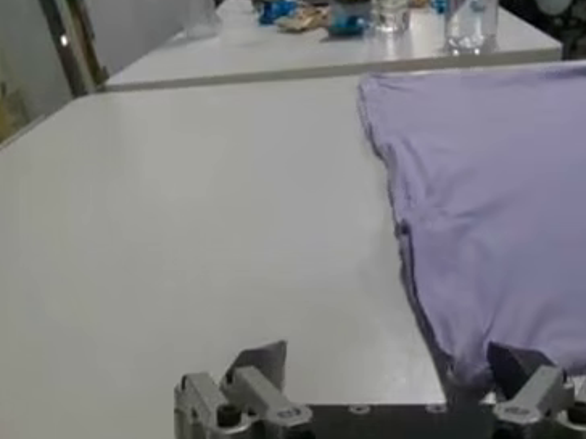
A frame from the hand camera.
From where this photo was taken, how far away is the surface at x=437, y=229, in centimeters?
29.9cm
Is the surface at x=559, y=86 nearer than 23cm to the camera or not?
no
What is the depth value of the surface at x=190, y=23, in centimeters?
92.6cm
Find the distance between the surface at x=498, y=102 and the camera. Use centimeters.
47.3cm
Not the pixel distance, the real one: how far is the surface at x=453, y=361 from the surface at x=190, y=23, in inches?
33.3in
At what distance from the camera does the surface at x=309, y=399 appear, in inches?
8.7in
